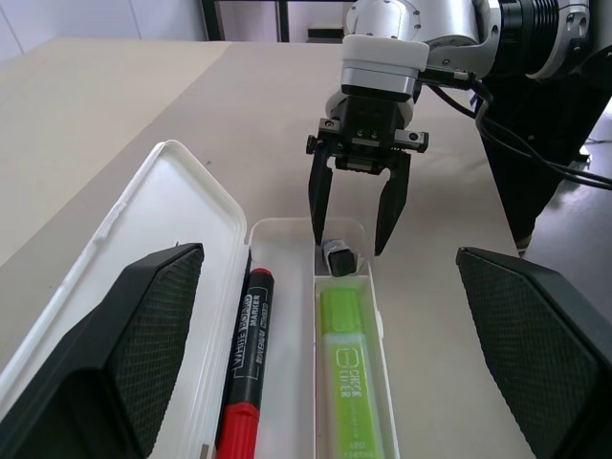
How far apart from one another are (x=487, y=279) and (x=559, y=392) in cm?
3.0

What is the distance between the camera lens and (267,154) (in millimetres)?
406

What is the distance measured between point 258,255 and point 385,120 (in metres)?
0.135

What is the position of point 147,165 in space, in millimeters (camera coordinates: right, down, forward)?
(-86, -36, 206)

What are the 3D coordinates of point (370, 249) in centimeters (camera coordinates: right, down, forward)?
(5.1, 1.4, 29.6)

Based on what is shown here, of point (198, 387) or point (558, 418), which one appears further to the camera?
point (198, 387)

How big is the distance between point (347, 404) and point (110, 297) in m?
0.169

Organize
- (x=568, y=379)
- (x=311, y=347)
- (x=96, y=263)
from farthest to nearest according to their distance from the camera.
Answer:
(x=311, y=347) → (x=96, y=263) → (x=568, y=379)

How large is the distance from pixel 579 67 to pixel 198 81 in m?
0.489

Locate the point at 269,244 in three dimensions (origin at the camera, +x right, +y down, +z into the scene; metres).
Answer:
(-0.028, 0.010, 0.300)

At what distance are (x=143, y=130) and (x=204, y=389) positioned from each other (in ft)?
1.209

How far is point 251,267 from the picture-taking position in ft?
0.927

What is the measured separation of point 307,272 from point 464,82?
0.166 m

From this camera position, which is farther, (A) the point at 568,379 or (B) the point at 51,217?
(B) the point at 51,217

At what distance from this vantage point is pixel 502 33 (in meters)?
0.262

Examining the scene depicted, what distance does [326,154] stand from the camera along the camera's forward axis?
0.866 ft

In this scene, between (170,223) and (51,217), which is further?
(51,217)

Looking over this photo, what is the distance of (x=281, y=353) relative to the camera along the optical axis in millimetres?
236

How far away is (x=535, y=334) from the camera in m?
0.068

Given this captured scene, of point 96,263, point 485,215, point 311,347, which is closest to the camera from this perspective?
point 96,263

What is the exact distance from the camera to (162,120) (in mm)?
485

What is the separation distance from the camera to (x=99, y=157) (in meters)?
0.427

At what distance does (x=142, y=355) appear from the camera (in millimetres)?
66
